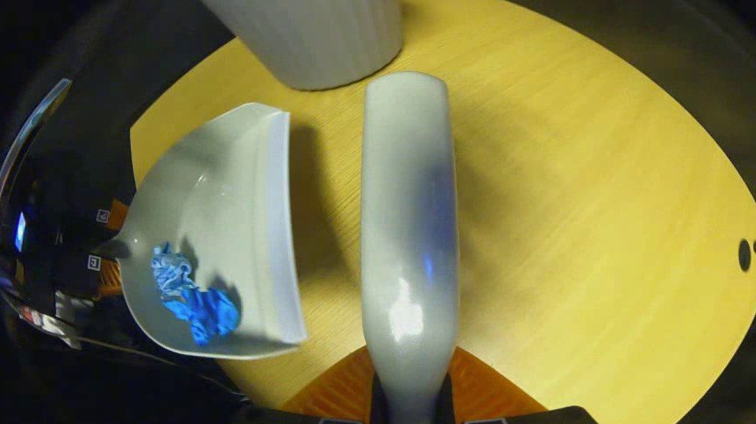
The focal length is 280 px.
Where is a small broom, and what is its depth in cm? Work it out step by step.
Position in the image: (406, 212)
Edge pixels: (362, 307), (458, 307)
Apparent size = 458 − 362 = 96 px
Physical size ≈ 3.4 cm
Depth = focal length × physical size / apparent size = 280 × 3.4 / 96 = 9.9 cm
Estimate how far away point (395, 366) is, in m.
0.092
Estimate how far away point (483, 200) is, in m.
0.229
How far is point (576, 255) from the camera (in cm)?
21.4
